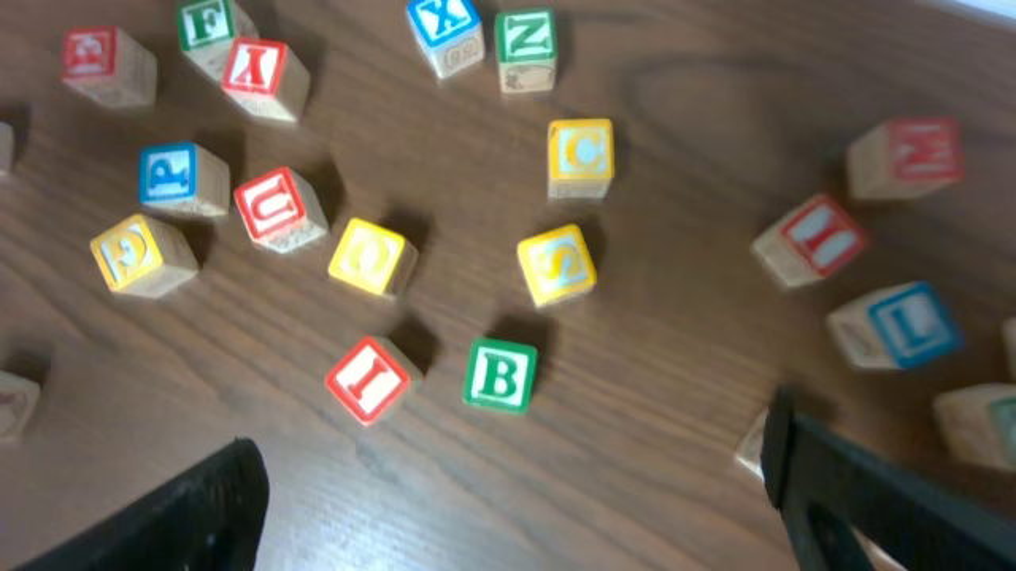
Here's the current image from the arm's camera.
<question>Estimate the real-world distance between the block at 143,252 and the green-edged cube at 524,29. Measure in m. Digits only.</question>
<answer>0.220</answer>
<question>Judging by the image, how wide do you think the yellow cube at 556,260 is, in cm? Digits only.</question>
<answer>3.0</answer>
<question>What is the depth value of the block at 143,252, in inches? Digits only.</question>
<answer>10.0</answer>
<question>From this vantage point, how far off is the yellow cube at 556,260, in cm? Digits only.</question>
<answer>24.0</answer>
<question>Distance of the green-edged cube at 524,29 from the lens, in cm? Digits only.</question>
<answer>25.8</answer>
